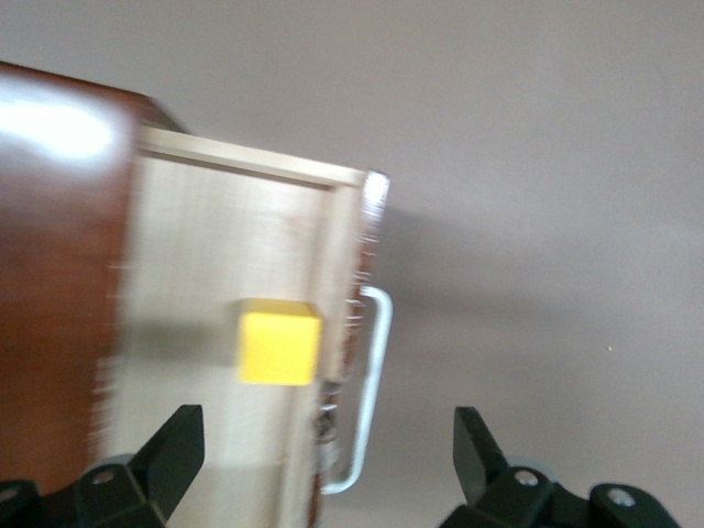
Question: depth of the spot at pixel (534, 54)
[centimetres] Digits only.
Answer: 47.4

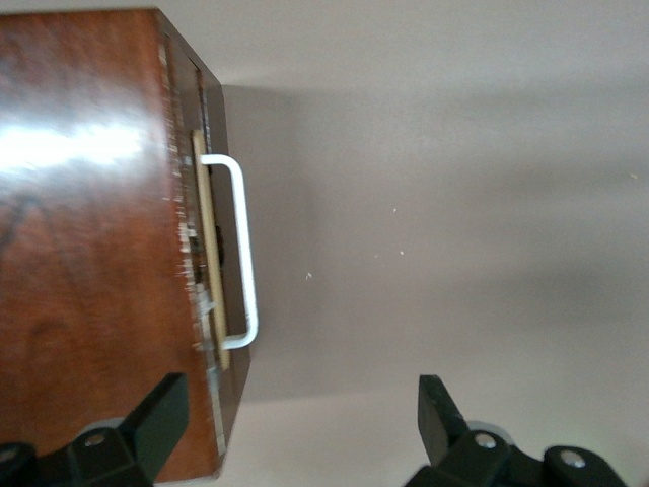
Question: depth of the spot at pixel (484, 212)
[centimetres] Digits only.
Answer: 50.5

